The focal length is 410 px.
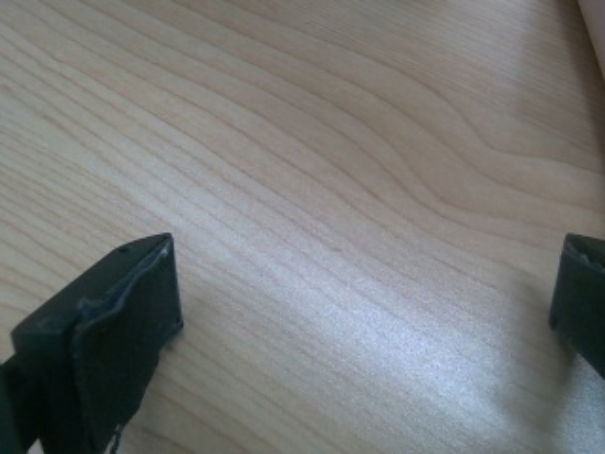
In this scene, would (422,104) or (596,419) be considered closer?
(596,419)

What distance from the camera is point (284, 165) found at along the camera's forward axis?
120 millimetres

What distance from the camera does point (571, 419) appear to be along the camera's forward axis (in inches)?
3.40

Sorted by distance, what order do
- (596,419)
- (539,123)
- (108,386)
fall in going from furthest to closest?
1. (539,123)
2. (596,419)
3. (108,386)

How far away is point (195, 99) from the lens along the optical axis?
0.132 metres

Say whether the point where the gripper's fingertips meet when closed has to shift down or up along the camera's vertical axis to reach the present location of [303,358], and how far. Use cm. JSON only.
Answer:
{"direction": "down", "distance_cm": 2.4}

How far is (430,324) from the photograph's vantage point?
9.7 cm

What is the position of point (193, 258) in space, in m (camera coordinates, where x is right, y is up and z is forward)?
(-0.028, -0.008, 0.108)

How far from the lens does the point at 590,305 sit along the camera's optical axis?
7.1cm

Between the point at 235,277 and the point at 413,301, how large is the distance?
0.147ft

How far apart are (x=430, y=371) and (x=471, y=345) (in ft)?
0.039

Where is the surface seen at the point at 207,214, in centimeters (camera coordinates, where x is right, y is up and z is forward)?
(-2.6, 0.3, 11.4)

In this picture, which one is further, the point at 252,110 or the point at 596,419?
the point at 252,110

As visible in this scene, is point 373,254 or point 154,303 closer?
point 154,303

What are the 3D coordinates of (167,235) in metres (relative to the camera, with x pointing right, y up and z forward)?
(-0.027, -0.002, 0.084)

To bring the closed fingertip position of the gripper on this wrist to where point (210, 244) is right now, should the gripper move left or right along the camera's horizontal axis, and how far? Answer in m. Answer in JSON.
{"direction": "left", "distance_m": 0.040}

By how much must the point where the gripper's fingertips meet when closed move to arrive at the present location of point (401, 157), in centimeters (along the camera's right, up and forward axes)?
(1.3, 2.7, 0.7)

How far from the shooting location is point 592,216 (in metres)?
0.107

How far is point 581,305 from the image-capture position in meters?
0.073

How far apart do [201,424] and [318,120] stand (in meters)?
0.088

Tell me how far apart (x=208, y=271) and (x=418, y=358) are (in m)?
0.056

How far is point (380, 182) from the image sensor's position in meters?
0.115

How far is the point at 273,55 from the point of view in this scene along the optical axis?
0.458 ft

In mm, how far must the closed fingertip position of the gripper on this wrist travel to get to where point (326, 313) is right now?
21

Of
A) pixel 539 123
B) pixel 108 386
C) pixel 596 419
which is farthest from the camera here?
pixel 539 123

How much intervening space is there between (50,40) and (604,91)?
18.7 centimetres
